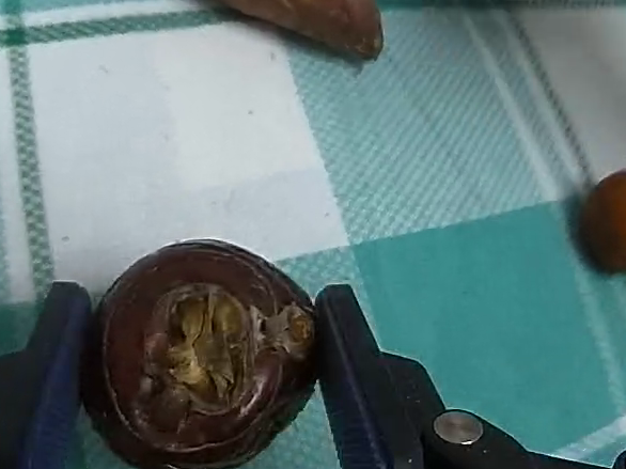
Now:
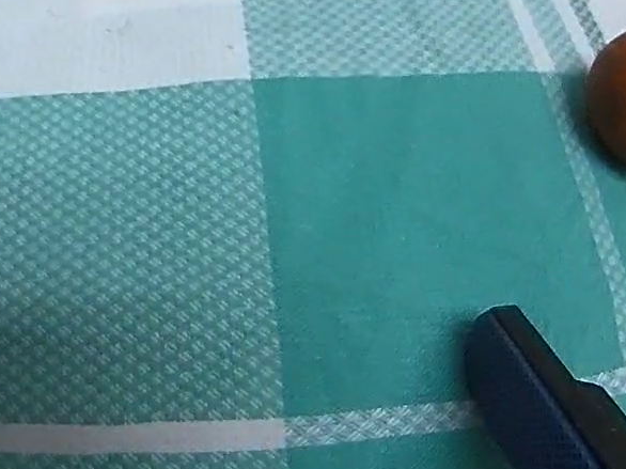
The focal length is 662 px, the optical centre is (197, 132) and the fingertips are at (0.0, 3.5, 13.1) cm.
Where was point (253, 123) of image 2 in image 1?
[362, 287]
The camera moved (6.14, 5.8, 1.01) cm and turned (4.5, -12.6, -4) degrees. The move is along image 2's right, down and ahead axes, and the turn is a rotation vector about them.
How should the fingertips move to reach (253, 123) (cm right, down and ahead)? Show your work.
Match in image 1: (362, 287)
Lens distortion: small
Corrected for the turn = (362, 287) rotated by (-4.5, 12.6, 4) degrees = (520, 377)
Parallax in x = 520 - 253 = 267 px
Pixels from centre = 520 - 197 = 323 px
Depth = (focal length * move right - pixels from centre * move ahead) / parallax = (662 * 6.14 - 323 * 1.01) / 267 = (4064.68 - 326.23) / 267 = 3738.45 / 267 = 14.0 cm
Right of the camera = (x - centre x) * depth / focal length = (253 - 197) * 14.0 / 662 = 1.2 cm
Down from the camera = (y - centre y) * depth / focal length = (123 - 132) * 14.0 / 662 = -0.2 cm
Offset = (right, down, depth) - fingertips = (1.2, -0.2, 14.0) - (0.0, 3.5, 13.1) = (1.2, -3.7, 0.9) cm
Between the fingers? no
